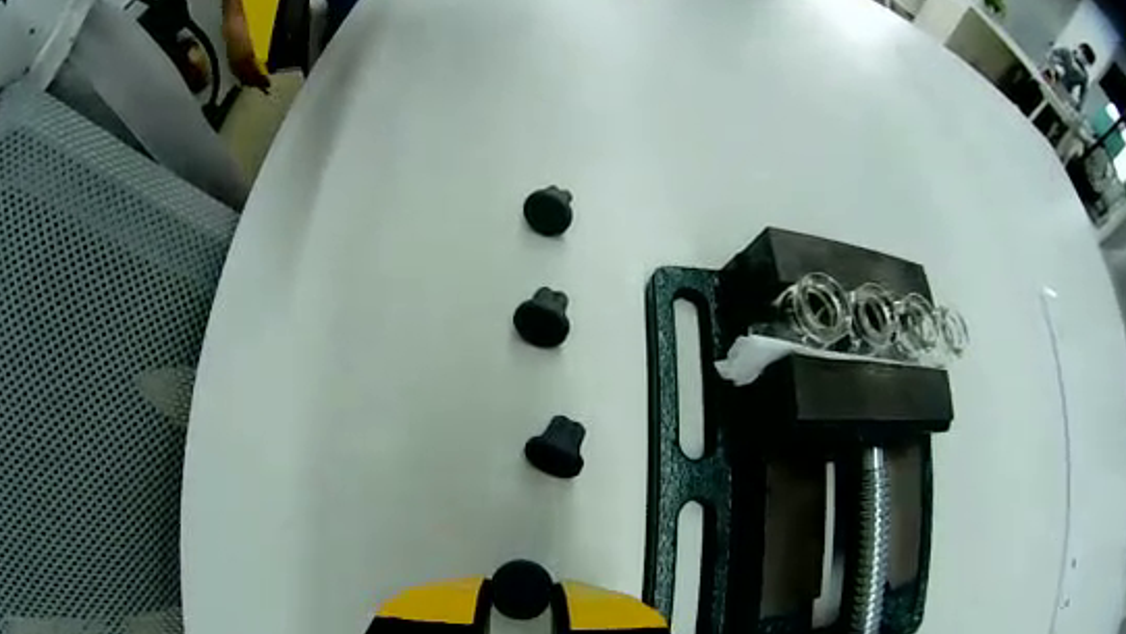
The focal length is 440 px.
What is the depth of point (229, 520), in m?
0.139
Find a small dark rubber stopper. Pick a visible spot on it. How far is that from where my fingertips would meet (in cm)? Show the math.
Where the fingertips would meet: pixel (525, 570), depth ≈ 12.5 cm
Small dark rubber stopper: pixel (555, 454), depth ≈ 12.9 cm
Forward = object depth - fingertip depth = 12.9 - 12.5 = 0.4 cm
Right of the fingertips ≈ 0.9 cm
Down from the fingertips ≈ -3.6 cm
Distance = √(forward² + right² + down²) = √(0.4² + 0.9² + (-3.6)²) = 3.7 cm
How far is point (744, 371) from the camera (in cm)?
11.2
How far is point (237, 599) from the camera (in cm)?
13.1
